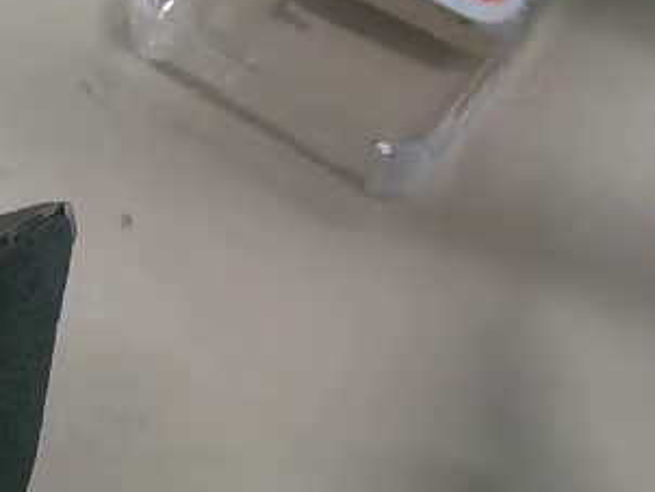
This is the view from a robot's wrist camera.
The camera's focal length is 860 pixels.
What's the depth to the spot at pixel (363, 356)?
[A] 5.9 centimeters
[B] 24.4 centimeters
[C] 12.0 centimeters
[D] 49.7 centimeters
C

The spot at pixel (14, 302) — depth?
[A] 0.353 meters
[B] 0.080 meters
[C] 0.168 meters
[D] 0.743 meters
B

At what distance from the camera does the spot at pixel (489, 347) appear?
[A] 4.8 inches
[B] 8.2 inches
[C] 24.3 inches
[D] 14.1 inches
A

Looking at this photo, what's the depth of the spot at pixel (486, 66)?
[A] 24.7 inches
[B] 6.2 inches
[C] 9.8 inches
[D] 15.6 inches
B

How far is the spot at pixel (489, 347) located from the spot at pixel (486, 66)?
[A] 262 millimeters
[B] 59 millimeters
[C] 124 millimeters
B

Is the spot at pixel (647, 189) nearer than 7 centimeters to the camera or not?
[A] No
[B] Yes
A

